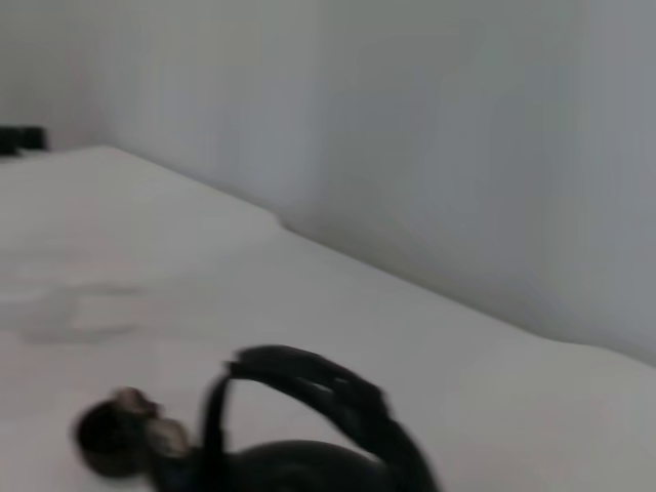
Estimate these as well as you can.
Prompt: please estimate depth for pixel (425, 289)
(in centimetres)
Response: It's 60 cm away.

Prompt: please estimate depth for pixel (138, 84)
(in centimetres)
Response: It's 91 cm away.

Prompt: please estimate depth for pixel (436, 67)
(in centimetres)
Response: It's 56 cm away.

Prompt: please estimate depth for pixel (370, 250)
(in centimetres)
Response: It's 69 cm away.

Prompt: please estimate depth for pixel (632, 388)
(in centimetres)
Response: It's 47 cm away.

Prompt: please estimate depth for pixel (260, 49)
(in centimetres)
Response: It's 71 cm away.

